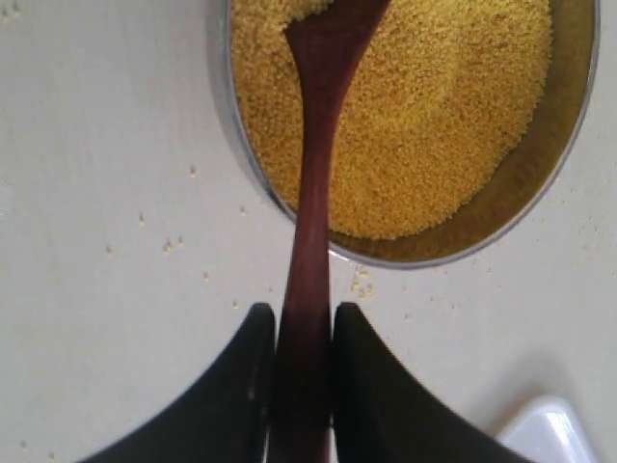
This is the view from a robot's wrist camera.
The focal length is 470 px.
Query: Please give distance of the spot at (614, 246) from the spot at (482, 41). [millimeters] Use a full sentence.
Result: Going straight from the spot at (614, 246) to the spot at (482, 41) covers 209 millimeters.
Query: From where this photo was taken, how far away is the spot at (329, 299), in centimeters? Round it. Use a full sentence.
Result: In camera coordinates, the spot at (329, 299) has a depth of 10 centimeters.
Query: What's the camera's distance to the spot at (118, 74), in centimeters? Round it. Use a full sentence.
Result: The spot at (118, 74) has a depth from the camera of 17 centimeters.
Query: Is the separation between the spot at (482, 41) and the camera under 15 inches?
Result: yes
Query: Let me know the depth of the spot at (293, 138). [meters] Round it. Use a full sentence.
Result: The camera sees the spot at (293, 138) at a depth of 0.15 meters.
